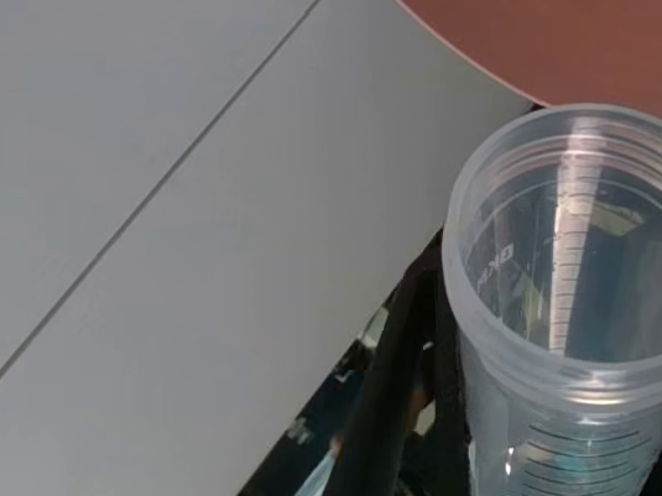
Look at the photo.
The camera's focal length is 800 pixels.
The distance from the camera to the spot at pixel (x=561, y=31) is 24.7 cm.
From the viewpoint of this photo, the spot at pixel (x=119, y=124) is 35.7 cm away.
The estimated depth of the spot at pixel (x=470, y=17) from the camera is 25.8 cm.
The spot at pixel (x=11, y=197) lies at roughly 33.5 cm from the camera.
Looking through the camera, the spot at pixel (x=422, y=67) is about 54.5 cm away.
